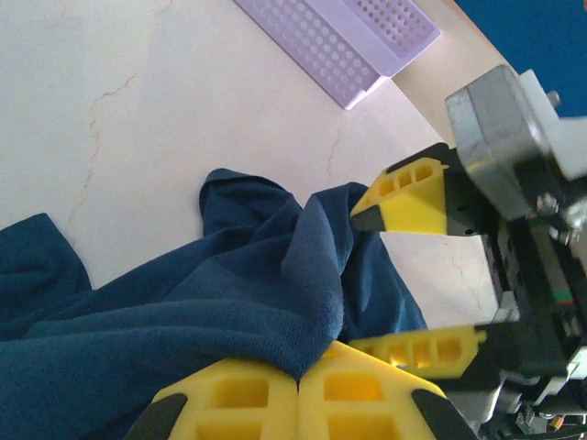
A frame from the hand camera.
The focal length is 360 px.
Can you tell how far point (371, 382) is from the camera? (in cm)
7.1 cm
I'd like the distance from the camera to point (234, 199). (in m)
0.358 m
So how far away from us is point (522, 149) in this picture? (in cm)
10.7 cm
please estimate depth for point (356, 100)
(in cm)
50.3 cm
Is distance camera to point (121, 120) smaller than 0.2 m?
no
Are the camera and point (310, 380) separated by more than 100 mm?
no
